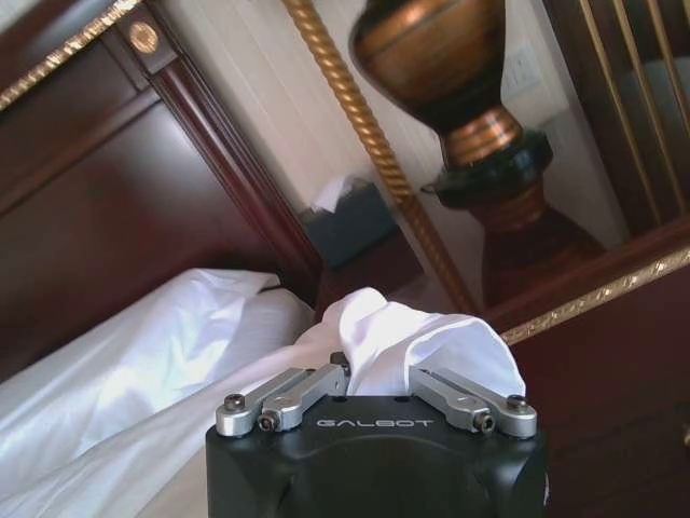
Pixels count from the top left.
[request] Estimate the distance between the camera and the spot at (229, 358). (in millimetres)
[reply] It's 617 mm away.
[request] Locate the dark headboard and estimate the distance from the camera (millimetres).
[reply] (129, 194), 818 mm
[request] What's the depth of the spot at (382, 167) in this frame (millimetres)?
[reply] Looks like 774 mm.
